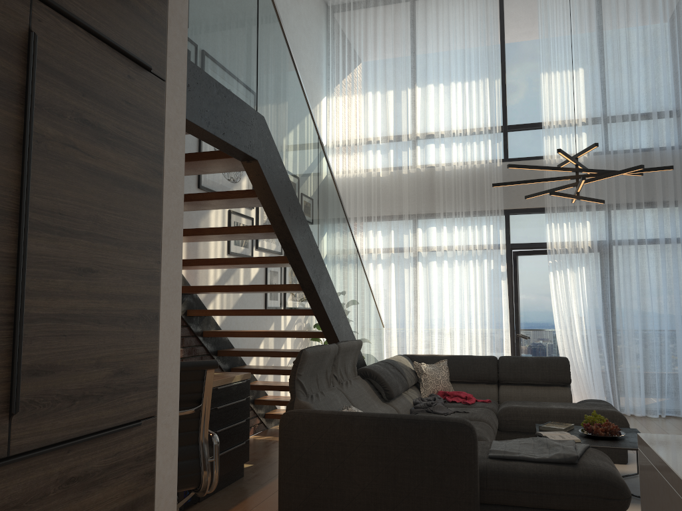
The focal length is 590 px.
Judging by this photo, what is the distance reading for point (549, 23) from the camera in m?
7.34

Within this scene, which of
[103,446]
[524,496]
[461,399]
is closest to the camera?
[103,446]

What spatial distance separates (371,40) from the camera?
26.3ft

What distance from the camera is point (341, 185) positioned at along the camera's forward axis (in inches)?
313

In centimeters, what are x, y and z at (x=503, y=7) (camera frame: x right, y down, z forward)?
(214, -327, 779)

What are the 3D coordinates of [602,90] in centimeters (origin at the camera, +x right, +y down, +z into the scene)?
(318, -201, 718)

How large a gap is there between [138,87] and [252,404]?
170 inches

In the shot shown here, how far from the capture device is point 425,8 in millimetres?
7905

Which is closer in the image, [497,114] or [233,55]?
[233,55]

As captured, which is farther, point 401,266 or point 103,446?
point 401,266

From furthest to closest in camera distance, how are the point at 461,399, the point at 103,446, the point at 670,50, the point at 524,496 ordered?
the point at 670,50 > the point at 461,399 > the point at 524,496 > the point at 103,446

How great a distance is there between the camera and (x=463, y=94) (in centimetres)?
762

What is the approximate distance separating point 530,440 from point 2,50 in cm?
323

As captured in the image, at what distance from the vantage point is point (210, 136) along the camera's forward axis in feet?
8.96

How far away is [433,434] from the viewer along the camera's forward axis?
117 inches

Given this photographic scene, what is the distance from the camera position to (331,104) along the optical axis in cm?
812

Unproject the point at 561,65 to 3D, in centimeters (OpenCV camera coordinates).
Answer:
(274, -236, 733)

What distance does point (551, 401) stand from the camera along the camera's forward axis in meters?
5.35

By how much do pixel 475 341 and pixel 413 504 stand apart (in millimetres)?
4478

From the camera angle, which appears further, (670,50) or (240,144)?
(670,50)

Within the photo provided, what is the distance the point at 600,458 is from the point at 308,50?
6117mm

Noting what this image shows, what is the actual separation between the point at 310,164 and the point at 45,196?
269 centimetres

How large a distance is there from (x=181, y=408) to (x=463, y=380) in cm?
372
